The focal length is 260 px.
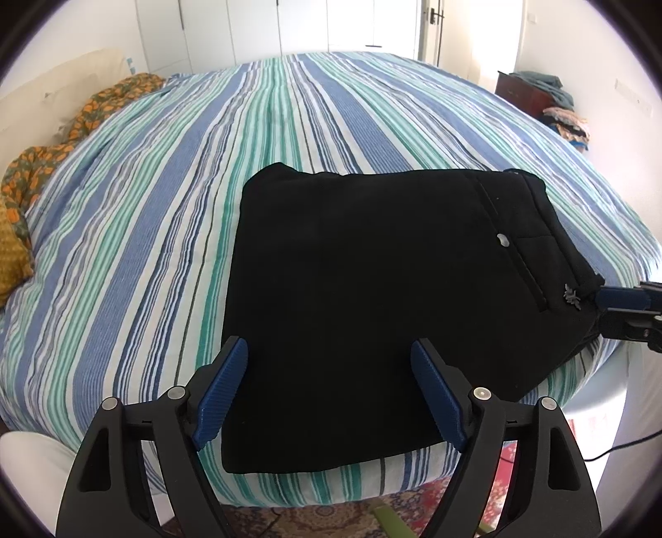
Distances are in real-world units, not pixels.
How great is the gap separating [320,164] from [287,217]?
157 mm

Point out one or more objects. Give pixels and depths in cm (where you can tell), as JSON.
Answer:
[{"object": "pale button", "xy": [503, 239], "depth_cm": 14.6}, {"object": "black pants", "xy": [372, 298], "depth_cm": 13.7}, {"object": "small grey emblem", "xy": [573, 295]}, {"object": "orange patterned blanket", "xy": [50, 157]}]

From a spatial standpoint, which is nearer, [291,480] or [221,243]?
[291,480]

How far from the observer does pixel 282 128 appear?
0.377m

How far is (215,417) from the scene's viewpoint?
0.229 feet

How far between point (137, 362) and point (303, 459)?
0.141m

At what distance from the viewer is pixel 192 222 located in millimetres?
240

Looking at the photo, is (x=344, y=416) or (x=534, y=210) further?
(x=534, y=210)

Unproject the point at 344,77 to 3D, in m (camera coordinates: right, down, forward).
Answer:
(0.053, -0.610, 0.623)

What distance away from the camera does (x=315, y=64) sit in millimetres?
821

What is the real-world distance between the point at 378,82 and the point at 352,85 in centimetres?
9.7

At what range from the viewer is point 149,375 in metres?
0.138

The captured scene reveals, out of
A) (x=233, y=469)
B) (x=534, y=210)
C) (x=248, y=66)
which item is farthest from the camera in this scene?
(x=248, y=66)

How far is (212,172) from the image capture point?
307mm

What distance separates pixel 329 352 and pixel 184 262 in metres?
0.162

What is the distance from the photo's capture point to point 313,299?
0.455 ft

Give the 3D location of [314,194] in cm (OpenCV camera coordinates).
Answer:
(-1.0, -6.1, 19.1)

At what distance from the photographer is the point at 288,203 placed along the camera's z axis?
0.621 ft
